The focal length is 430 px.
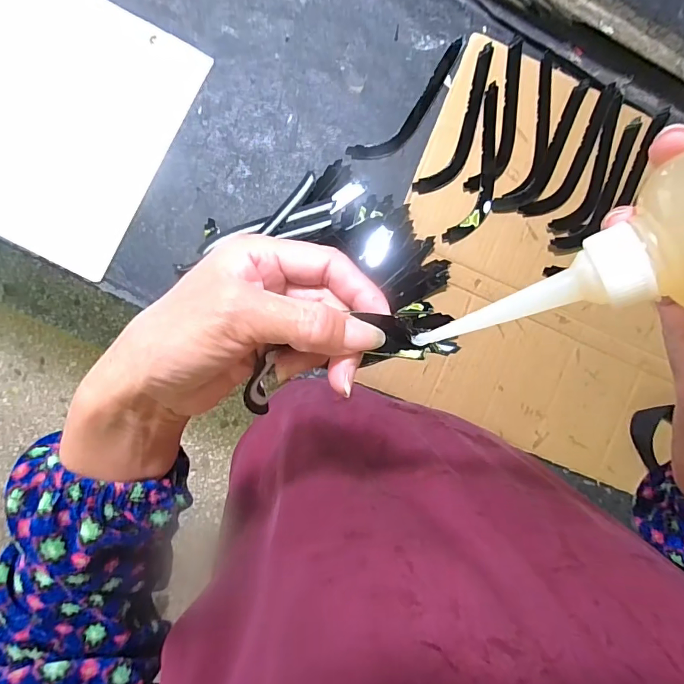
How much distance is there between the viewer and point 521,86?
1.892 feet

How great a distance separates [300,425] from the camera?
0.366 m

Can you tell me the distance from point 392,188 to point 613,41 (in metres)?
0.358

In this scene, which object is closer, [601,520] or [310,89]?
[601,520]

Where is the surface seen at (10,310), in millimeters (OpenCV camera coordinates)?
(-1010, -95, 1319)

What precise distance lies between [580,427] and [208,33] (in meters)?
0.713

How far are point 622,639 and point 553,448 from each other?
0.433 m

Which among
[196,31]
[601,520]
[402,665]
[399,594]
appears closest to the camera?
[402,665]

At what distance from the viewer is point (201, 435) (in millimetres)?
1353

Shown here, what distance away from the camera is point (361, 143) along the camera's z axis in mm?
565

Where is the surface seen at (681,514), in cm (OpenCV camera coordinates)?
(18.8, 9.6, 24.0)

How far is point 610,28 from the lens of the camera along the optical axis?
0.561 meters

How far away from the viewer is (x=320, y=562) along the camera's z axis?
211 mm

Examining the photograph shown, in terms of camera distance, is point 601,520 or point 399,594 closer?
point 399,594

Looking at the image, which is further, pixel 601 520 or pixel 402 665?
pixel 601 520

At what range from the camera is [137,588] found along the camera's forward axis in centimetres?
24.0

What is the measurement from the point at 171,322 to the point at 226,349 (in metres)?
0.024

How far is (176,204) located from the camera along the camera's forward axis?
21.80 inches

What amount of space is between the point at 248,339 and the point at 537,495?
0.218 metres

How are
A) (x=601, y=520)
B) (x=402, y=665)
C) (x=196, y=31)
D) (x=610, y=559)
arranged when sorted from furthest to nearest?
(x=196, y=31), (x=601, y=520), (x=610, y=559), (x=402, y=665)

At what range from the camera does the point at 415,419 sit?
362 mm

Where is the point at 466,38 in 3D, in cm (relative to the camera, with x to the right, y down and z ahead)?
(16.6, -40.5, 57.7)

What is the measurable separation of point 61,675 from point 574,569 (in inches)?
10.21
